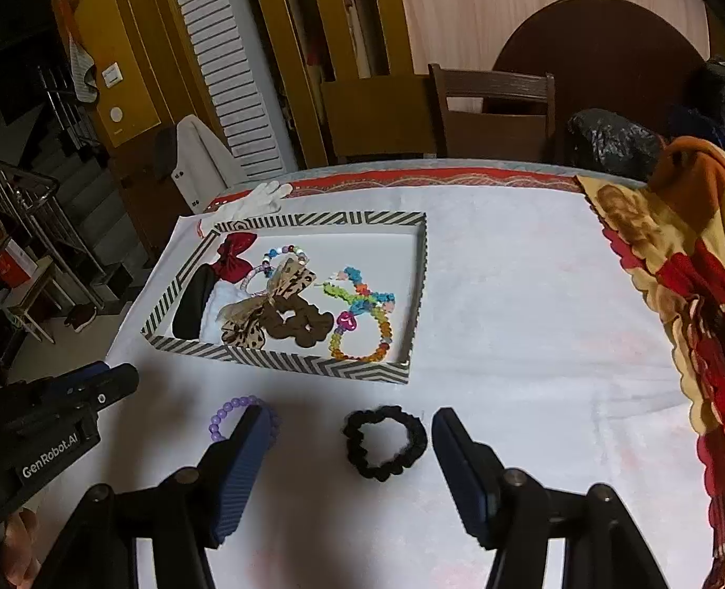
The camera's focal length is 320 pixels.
Estimate the real-world distance between the point at 117,145 and the point at 227,141. No need to be exact.
486 mm
Tell me: the point at 332,267 or the point at 87,374, which is nearer the camera?
the point at 87,374
How far off is the point at 466,450 from whoever took this picture? No need to be exact.
85 mm
